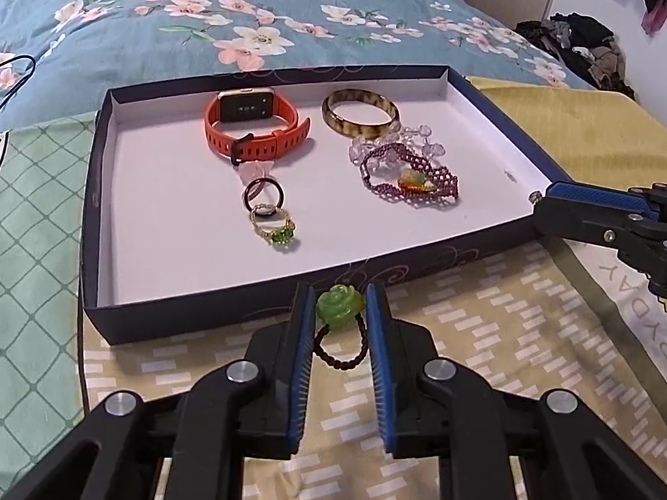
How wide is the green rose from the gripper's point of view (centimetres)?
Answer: I'd put it at 1.5 centimetres.
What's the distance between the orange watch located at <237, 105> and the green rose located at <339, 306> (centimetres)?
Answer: Somewhere around 19.7 centimetres.
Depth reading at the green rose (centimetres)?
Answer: Estimated at 12.6 centimetres.
